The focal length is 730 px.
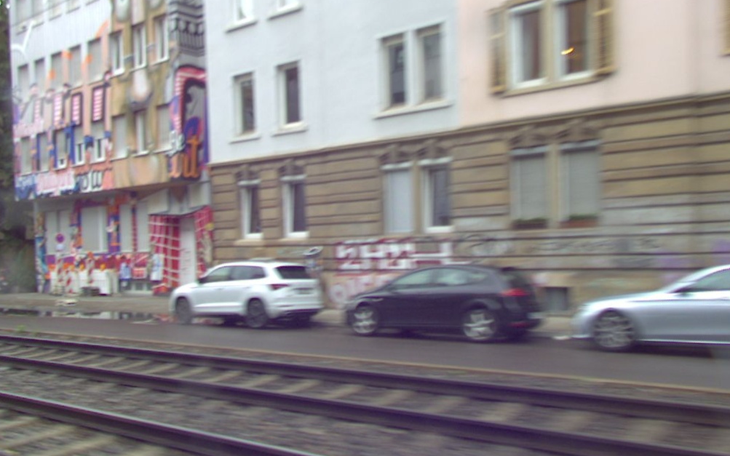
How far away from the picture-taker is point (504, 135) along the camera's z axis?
679 inches

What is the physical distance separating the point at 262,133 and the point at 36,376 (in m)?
13.5

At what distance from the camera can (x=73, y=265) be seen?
32.1m

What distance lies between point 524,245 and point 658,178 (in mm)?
3150

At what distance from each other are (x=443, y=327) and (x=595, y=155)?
214 inches

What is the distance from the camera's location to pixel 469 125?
17.8m

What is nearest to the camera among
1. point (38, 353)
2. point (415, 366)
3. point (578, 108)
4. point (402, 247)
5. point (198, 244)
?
point (415, 366)

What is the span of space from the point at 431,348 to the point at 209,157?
13.5 metres

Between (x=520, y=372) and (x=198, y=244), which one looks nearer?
(x=520, y=372)

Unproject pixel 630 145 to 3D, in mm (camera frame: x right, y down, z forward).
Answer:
(5458, -1644, 15616)

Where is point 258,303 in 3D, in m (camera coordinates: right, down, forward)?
(-2.51, 1.73, 16.84)

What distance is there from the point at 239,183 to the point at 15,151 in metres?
16.2

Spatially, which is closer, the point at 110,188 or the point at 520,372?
the point at 520,372

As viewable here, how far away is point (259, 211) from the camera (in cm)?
2206

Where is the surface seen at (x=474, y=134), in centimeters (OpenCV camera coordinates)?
(256, -217, 1769)

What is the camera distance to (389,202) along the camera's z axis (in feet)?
63.8

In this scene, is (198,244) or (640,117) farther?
(198,244)

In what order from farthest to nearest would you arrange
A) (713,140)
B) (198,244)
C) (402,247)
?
(198,244) → (402,247) → (713,140)

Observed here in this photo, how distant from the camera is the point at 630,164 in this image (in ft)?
51.3

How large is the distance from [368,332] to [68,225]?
22402mm

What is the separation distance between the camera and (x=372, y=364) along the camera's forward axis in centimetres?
941

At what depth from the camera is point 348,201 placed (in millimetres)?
19890

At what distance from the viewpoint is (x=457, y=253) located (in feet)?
59.1
